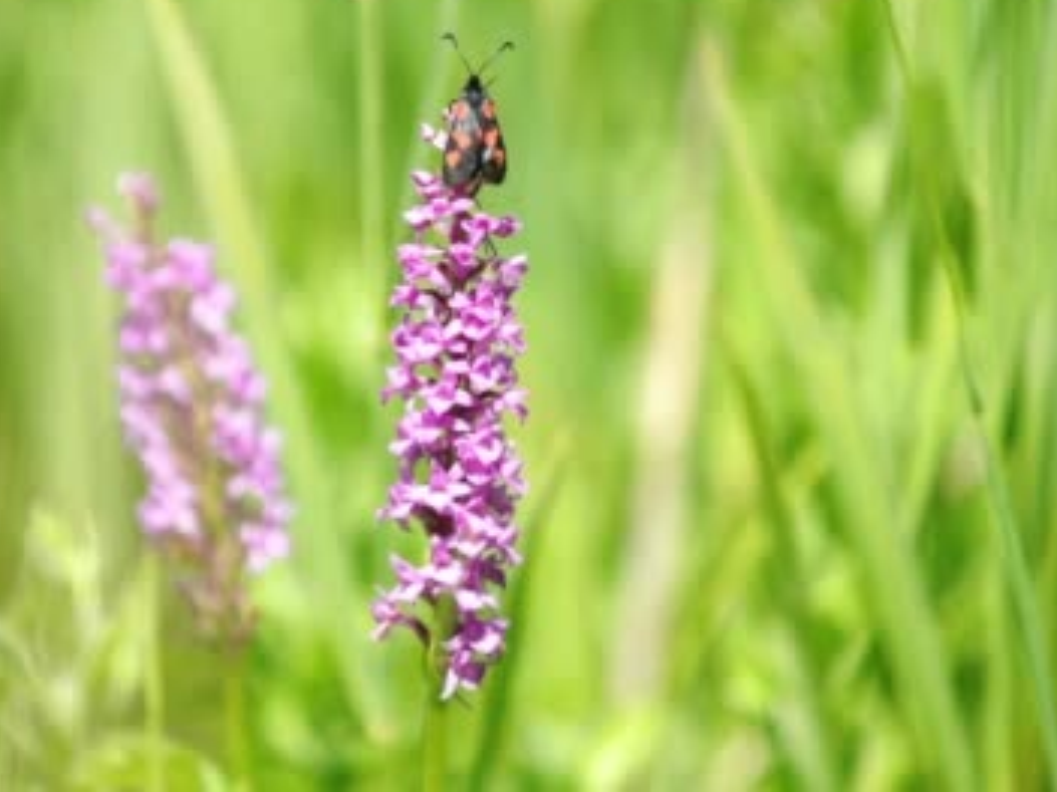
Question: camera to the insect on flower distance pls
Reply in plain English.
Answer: Somewhere near 17.3 in.

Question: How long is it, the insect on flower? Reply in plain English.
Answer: Best guess, 0.9 in.

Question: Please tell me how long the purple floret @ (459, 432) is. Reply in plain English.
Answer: Somewhere around 2.9 in.

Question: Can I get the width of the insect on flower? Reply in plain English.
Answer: Looks like 0.3 in.

